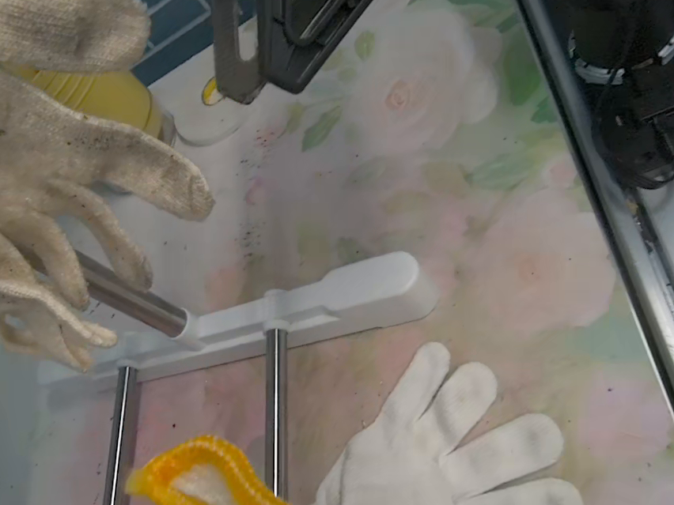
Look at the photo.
distance from camera to the point at <373, 165>? A rough figure will do. -> 47 cm.
What's the depth of the point at <496, 483> in this frame? A rough figure will do. -> 31 cm.
Let me know the depth of the point at <638, 266>. A rough figure will do. -> 34 cm.
depth from camera for the point at <438, 167>
A rough figure will do. -> 43 cm.
Tell me which of the point at <564, 325> and the point at <86, 469> is more distant from the lens. -> The point at <86, 469>.
Please compute the straight-line distance between the point at <438, 167> and the point at <86, 469>. A rough figure will do. -> 40 cm.
Estimate depth: the point at <279, 168>. A rough figure will do. -> 51 cm.
